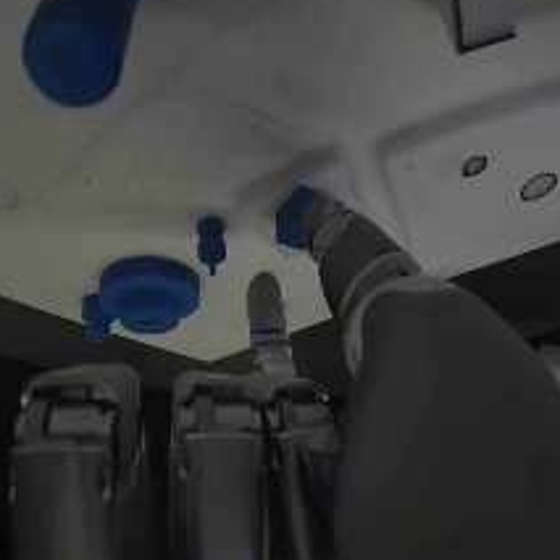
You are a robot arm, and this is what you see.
Prompt: How far apart are the spot at pixel <201, 327> and the spot at pixel <211, 53> in real space, point to point? Roughly is fine.
Response: 21 centimetres

Prompt: How far apart are the spot at pixel <72, 274> and the spot at pixel <393, 11> in real space, point to point? Roughly is fine.
Response: 19 centimetres

Prompt: How far apart are the spot at pixel <550, 14> and the spot at pixel <542, 103> in real space, point to point? Roughly is fine.
Response: 5 centimetres

Prompt: Estimate the camera's range to the spot at pixel <550, 14>. Roughly is fine.
Response: 7 centimetres

Prompt: camera to the spot at pixel <211, 53> longer than camera to the spot at pixel <209, 14>?
Response: yes

Prompt: What's the range from the camera to the spot at pixel <72, 274>? Roughly is fine.
Response: 19 centimetres

Prompt: checking depth order, the spot at pixel <542, 103> or the spot at pixel <201, 327> nearer the camera?
Response: the spot at pixel <542, 103>

